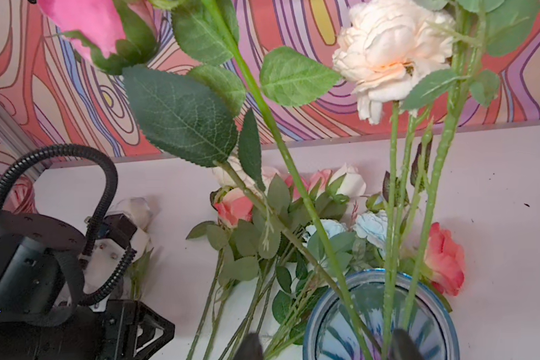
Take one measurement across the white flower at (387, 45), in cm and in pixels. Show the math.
Real span ≈ 5.5 cm
Edge pixels: (355, 5), (417, 82)
Apparent span = √((417 - 355)² + (82 - 5)²) = 99 px
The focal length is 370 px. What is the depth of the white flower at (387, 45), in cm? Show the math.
Distance from the camera = focal length · real span / apparent span = 370 · 5.5 / 99 = 20.6 cm
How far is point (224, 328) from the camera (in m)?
0.502
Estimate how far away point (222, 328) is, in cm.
50.3
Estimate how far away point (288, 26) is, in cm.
63.8
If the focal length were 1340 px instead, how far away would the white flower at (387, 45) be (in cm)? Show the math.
Distance from the camera = focal length · real span / apparent span = 1340 · 5.5 / 99 = 74.4 cm
